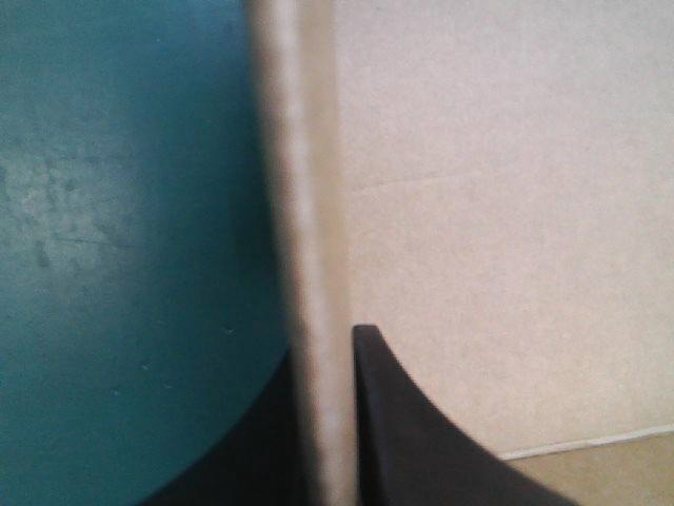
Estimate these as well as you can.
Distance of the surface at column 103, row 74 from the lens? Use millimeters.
137 millimeters from the camera.
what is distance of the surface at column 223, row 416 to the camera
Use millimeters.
The camera is 173 millimeters from the surface at column 223, row 416.
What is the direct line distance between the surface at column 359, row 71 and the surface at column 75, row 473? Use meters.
It comes to 0.158 meters.
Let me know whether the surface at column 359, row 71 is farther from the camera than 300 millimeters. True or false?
false
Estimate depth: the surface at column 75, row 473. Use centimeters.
It's 17.4 centimeters away.
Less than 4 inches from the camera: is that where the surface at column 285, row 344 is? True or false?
false
